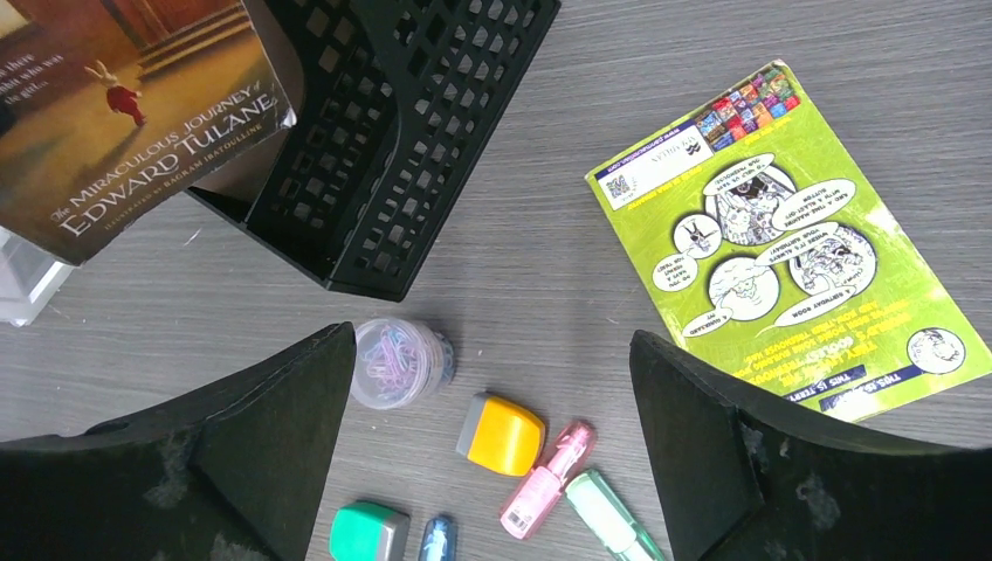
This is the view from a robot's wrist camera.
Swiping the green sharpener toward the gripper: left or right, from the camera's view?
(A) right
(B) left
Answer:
(A) right
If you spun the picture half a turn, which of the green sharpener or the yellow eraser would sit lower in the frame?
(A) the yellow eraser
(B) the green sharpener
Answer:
(A) the yellow eraser
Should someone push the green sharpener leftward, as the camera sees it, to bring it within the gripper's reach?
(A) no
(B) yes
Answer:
(A) no
